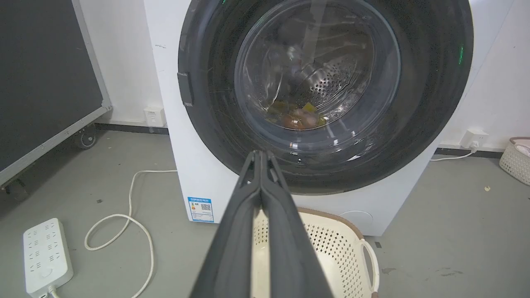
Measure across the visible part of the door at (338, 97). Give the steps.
Actual span ~ 49.0 cm
Endpoints: (182, 97), (460, 97)
Span in pixels = 460 - 182 = 278 px
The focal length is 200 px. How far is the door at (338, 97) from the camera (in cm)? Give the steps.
Depth = focal length * actual span / span in pixels = 200 * 49.0 / 278 = 35.3 cm
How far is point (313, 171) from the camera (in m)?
0.460
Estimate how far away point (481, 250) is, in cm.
62.0
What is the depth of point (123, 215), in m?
0.684
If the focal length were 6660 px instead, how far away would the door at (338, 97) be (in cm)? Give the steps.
Depth = focal length * actual span / span in pixels = 6660 * 49.0 / 278 = 1173.9 cm
